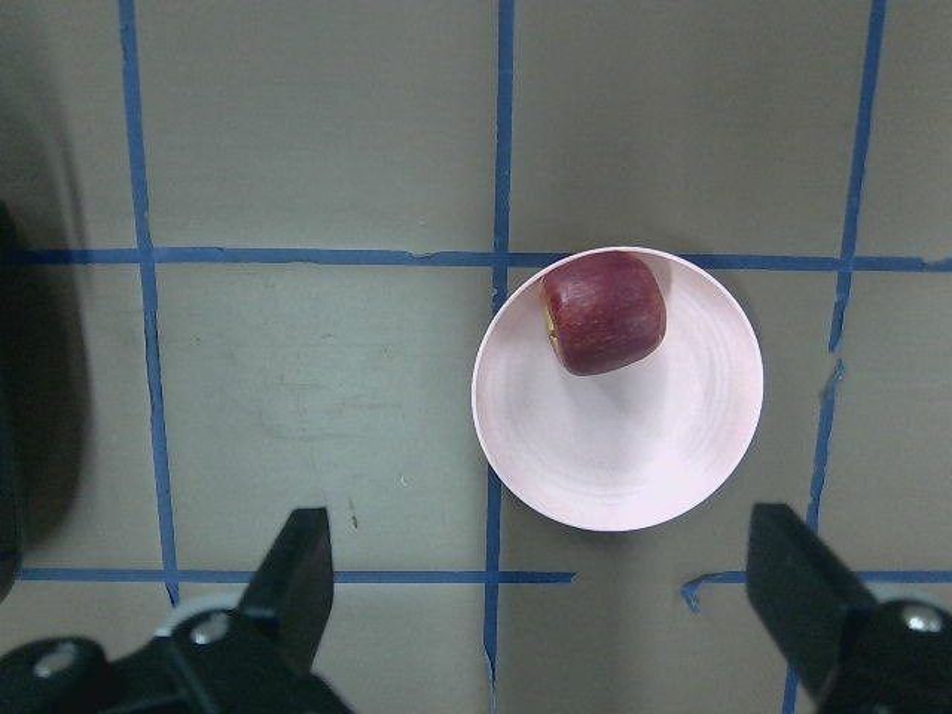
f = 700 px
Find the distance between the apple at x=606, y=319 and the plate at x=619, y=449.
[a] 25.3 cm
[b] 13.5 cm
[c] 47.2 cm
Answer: b
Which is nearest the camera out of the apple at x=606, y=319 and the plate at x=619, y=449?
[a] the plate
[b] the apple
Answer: b
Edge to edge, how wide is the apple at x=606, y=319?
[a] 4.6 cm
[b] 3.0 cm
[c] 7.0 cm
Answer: c
